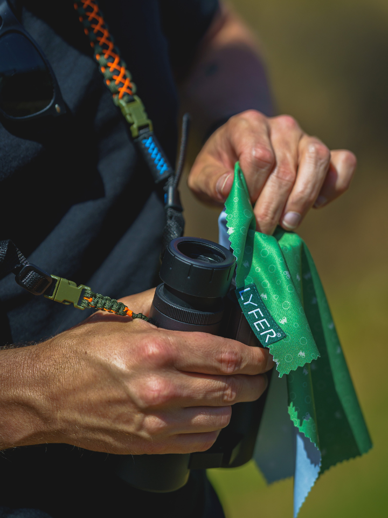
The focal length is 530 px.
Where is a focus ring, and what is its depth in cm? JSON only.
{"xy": [184, 311], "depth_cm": 29.8}
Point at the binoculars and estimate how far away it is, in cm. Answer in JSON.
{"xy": [212, 315], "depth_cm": 30.4}
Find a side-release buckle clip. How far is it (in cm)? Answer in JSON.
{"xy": [67, 292], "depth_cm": 31.8}
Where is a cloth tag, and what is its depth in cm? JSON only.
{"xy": [258, 315], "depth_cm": 31.8}
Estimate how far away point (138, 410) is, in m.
0.295
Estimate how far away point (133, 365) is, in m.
0.289
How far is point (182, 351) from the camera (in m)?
0.291
